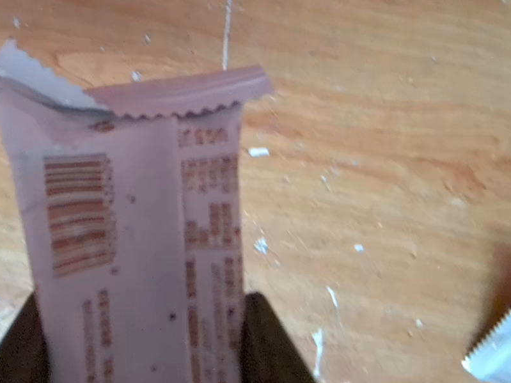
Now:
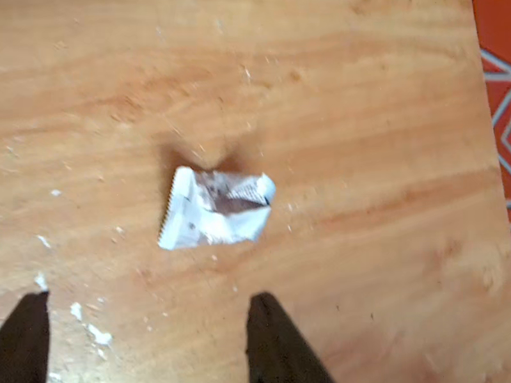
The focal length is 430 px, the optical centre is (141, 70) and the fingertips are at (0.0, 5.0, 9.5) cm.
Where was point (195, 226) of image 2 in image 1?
out of view
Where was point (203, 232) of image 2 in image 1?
out of view
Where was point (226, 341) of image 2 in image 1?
out of view
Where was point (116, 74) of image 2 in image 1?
[463, 136]
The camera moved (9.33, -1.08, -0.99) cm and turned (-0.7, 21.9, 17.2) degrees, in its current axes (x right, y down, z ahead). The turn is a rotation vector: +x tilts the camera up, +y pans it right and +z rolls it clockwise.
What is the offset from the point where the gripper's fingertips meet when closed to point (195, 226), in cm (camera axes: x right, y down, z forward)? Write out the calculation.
Match in image 1: out of view, so can't triangulate
Depth by eye ≈ 26.9 cm
Right of the camera ≈ 3.4 cm
Down from the camera ≈ 9.1 cm
Offset = (right, down, depth) - fingertips = (3.4, 9.1, 26.9) - (0.0, 5.0, 9.5) = (3.4, 4.1, 17.4) cm
Between the fingers? no
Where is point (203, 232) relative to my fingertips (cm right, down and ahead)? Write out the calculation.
Match in image 1: out of view, so can't triangulate
Depth by eye ≈ 26.8 cm
Right of the camera ≈ 3.9 cm
Down from the camera ≈ 9.5 cm
Offset = (right, down, depth) - fingertips = (3.9, 9.5, 26.8) - (0.0, 5.0, 9.5) = (3.9, 4.5, 17.3) cm
Between the fingers? no
